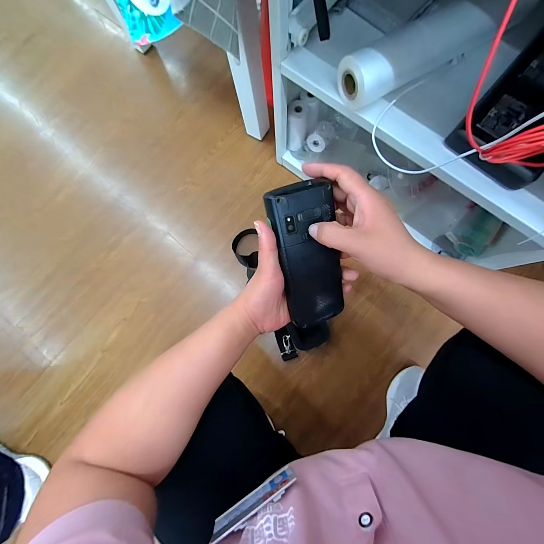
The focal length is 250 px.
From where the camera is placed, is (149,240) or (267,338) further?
(149,240)

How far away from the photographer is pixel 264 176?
0.704 metres

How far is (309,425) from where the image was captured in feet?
1.967

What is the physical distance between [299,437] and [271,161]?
0.725 m

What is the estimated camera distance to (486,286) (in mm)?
217

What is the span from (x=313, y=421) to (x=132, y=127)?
971 millimetres

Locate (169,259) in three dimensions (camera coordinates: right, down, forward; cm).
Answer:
(-28.6, -3.4, 69.3)

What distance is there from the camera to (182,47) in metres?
0.790

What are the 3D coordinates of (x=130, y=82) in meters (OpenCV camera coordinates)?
(-0.442, -0.595, 0.776)

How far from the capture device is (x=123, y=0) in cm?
53.5

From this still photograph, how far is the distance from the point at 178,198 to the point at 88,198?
0.932 feet

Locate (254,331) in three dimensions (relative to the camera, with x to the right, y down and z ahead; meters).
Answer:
(-0.020, 0.067, 0.280)

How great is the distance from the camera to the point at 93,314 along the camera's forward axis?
665mm

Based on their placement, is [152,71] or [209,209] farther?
[152,71]

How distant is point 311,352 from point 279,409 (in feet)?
0.520

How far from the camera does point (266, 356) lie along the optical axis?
62.6 cm

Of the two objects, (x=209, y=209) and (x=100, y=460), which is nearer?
(x=100, y=460)

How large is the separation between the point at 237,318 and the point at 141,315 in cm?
51.4

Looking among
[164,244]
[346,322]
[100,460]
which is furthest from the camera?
[164,244]

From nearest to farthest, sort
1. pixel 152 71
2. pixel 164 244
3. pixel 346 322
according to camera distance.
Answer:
pixel 346 322 < pixel 164 244 < pixel 152 71

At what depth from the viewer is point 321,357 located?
24.51 inches

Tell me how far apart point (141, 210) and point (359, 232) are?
2.259ft

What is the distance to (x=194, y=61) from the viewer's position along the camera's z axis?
0.794 metres
